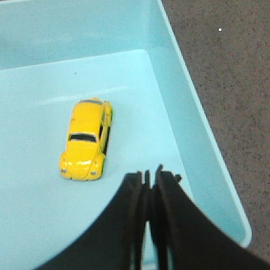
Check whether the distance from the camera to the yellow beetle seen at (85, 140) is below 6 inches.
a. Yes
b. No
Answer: b. No
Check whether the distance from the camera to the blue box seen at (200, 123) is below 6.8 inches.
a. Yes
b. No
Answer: b. No
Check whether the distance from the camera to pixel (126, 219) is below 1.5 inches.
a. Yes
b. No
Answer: b. No
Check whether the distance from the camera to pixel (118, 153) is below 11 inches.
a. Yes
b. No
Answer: b. No
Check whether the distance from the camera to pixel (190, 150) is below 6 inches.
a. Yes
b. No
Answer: b. No
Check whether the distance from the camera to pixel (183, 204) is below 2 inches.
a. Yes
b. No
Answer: b. No
